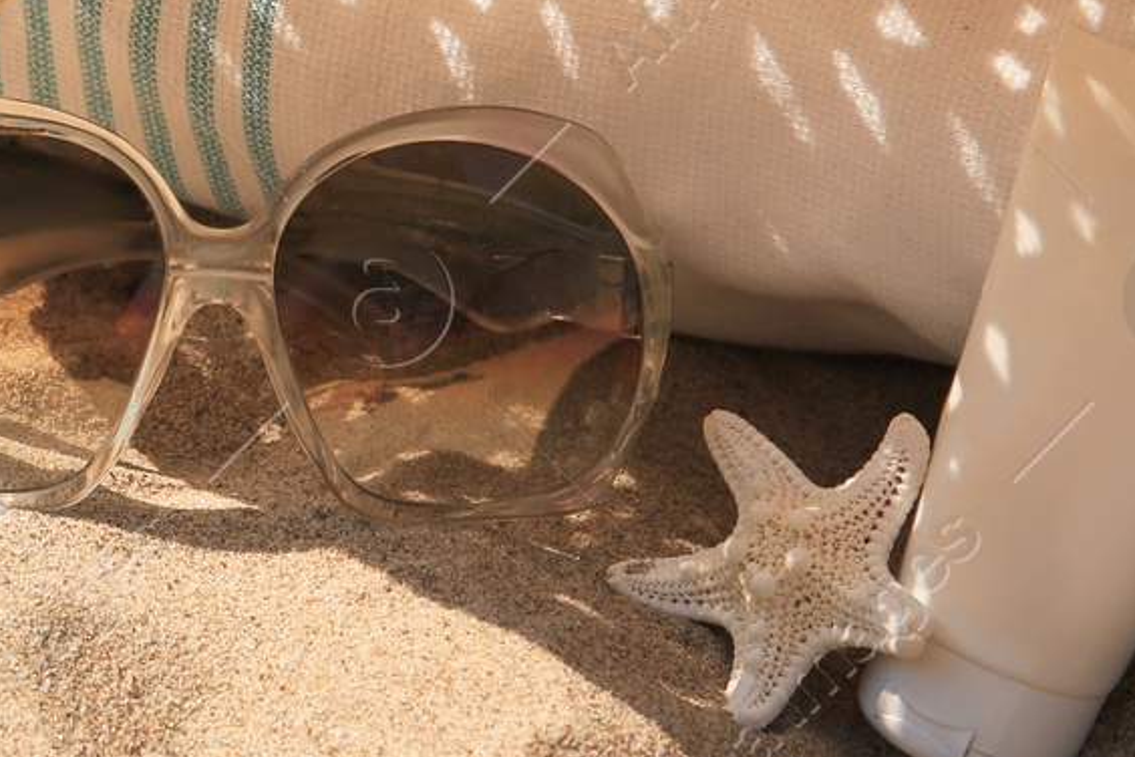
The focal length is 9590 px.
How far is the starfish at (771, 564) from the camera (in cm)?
147.0
